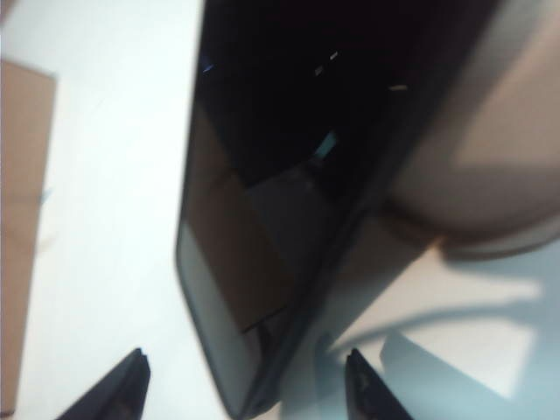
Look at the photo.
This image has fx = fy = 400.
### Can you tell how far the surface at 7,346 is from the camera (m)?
0.311

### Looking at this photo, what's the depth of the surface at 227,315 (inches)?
5.4

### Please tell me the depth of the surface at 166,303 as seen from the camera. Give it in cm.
20.3

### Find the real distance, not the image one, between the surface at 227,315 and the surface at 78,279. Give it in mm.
186

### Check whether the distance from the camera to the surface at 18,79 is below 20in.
yes

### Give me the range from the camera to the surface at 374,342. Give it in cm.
12.6

